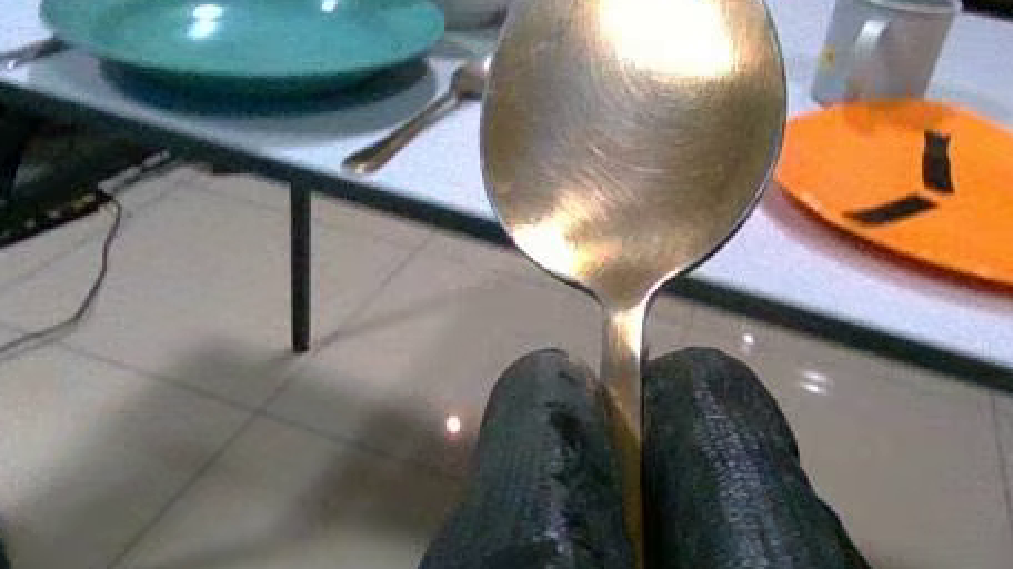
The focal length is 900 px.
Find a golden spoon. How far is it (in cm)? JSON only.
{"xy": [634, 92], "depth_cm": 11.9}
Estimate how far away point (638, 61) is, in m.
0.120
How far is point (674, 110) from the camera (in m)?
0.118
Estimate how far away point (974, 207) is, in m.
0.487
